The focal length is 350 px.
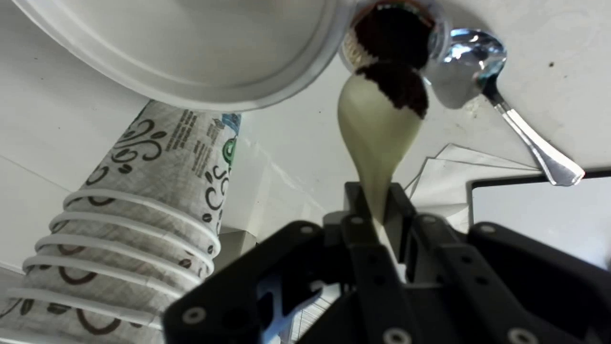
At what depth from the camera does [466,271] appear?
9.3 centimetres

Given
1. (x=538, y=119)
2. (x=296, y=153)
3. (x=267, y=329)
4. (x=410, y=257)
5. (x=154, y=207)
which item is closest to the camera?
(x=267, y=329)

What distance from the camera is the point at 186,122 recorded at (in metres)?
0.212

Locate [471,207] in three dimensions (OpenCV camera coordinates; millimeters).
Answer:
(152, 32, 328)

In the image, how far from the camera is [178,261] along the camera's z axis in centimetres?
17.3

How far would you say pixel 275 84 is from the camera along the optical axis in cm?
18.0

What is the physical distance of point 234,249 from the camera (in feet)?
1.491

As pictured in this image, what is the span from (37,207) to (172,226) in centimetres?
34.3

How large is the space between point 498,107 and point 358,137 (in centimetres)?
12.6

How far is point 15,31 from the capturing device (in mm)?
246

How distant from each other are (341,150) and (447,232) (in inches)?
7.04

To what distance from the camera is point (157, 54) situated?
0.624ft

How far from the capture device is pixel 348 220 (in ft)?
0.423

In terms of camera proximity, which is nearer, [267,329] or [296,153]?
[267,329]

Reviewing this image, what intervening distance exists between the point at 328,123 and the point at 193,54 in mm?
113

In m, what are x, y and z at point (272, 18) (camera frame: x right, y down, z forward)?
(-0.019, -0.082, 0.187)

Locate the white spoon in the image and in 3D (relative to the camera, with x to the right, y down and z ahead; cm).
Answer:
(377, 128), at (2.9, -1.9, 14.6)

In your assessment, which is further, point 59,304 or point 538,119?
point 538,119
